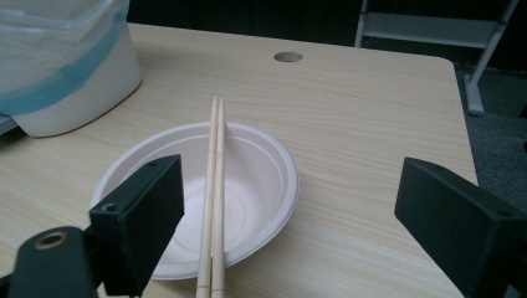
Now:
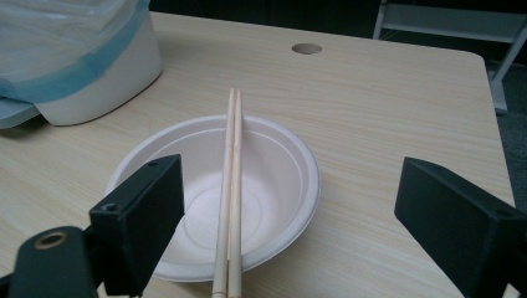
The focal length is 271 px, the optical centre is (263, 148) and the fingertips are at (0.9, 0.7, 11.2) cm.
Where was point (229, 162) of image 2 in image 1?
[212, 167]
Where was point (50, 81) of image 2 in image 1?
[28, 93]
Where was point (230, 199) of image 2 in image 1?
[213, 201]
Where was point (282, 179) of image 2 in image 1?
[264, 181]
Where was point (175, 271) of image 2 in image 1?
[162, 270]
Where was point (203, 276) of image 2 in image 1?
[187, 273]
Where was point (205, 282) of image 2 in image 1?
[190, 280]
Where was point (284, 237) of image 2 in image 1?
[264, 234]
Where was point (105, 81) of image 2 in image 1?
[84, 92]
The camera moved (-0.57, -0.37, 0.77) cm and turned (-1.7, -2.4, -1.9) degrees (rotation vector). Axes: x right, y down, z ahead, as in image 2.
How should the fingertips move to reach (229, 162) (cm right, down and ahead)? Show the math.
Same point in image 1: (212, 167)
Lens distortion: small
Corrected for the turn = (212, 167) rotated by (1.7, 2.4, 1.9) degrees = (223, 157)
Disparity in x = 223 - 229 = -6 px, too small to triangulate
Depth: about 17.1 cm
Right of the camera = (x - centre x) * depth / focal length = (229 - 263) * 17.1 / 271 = -2.1 cm
Down from the camera = (y - centre y) * depth / focal length = (162 - 148) * 17.1 / 271 = 0.9 cm
From the fingertips = (right, down, depth) - fingertips = (-2.1, 0.9, 17.1) - (0.9, 0.7, 11.2) = (-3.0, 0.2, 5.9) cm
Is that point where the fingertips would close? no
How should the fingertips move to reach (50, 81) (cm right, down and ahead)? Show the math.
Same point in image 1: (28, 93)
Lens distortion: small
Corrected for the turn = (28, 93) rotated by (1.7, 2.4, 1.9) degrees = (48, 79)
Disparity in x = 48 - 50 = -2 px, too small to triangulate
Depth: about 24.5 cm
Right of the camera: about -19.4 cm
Down from the camera: about -6.2 cm
From the fingertips = (right, down, depth) - fingertips = (-19.4, -6.2, 24.5) - (0.9, 0.7, 11.2) = (-20.3, -6.9, 13.3) cm
Is that point where the fingertips would close? no
